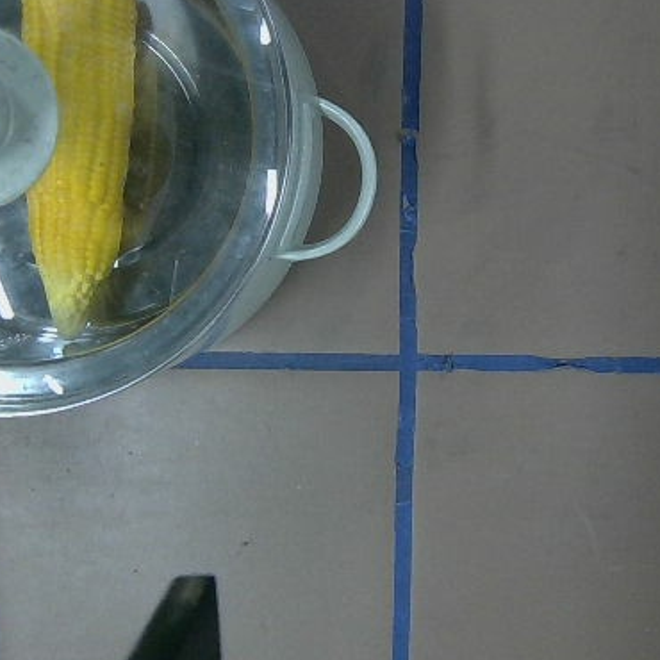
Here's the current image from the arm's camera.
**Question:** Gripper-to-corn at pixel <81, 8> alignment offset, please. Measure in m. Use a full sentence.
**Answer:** In its own frame, the gripper should go toward the corn at pixel <81, 8> by 0.160 m to the left and 0.163 m up.

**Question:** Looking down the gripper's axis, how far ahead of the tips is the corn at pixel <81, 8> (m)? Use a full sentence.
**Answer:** Only counting the approach direction, the corn at pixel <81, 8> is forward of the fingertip plane by 0.229 m.

